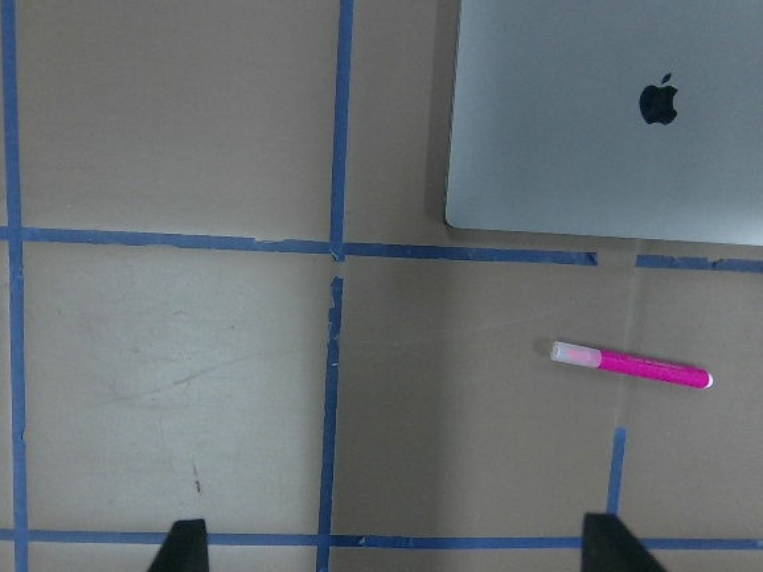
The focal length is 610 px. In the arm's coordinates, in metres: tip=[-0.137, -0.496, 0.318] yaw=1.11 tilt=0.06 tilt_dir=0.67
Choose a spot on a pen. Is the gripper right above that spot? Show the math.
Pen: at (631, 367)
Going straight down, the gripper lands at: (336, 329)
Gap right in the picture: about 0.233 m
Gap up in the picture: about -0.034 m
Picture right, in the arm's axes = (cos(yaw), sin(yaw)) = (cos(1.11), sin(1.11)) = (0.445, 0.896)
Picture up, in the arm's axes = (-sin(yaw), cos(yaw)) = (-0.896, 0.445)
Move = gap right * picture right + gap up * picture up = 0.233 * (0.445, 0.896) + (-0.034) * (-0.896, 0.445) = (0.134, 0.194) m
Goal = tip + move = (-0.137, -0.496) + (0.134, 0.194) = (-0.003, -0.302) m
Length of the move = sqrt(0.134^2 + 0.194^2) = 0.236 m
Lined up (within 0.02 m)? 0.236 >= 0.02, so no
